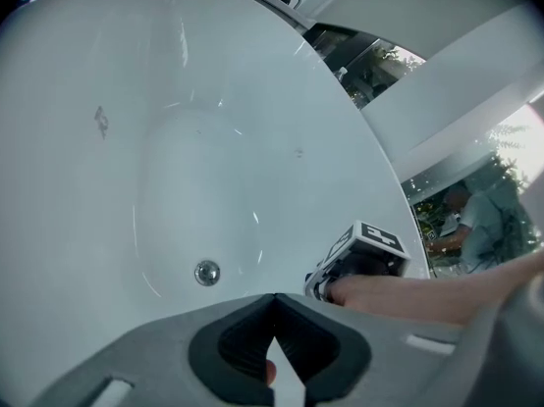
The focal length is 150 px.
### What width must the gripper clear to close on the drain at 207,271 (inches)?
2.6 in.

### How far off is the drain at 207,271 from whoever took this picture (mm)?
378 mm.

